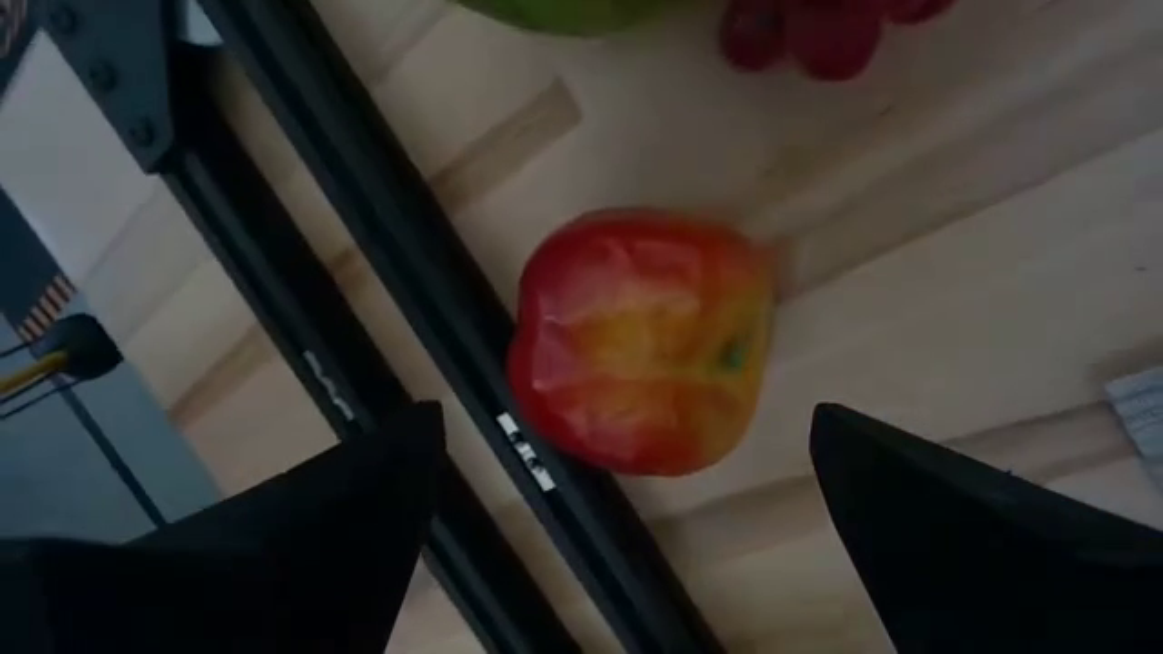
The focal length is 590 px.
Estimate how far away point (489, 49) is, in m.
0.165
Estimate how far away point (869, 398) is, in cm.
15.8
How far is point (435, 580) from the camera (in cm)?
21.6
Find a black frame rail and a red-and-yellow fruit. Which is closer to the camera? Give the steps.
Black frame rail: pixel (404, 264), depth ≈ 18.0 cm
Red-and-yellow fruit: pixel (640, 340), depth ≈ 12.5 cm
Comparison: 12.5 < 18.0
Answer: red-and-yellow fruit
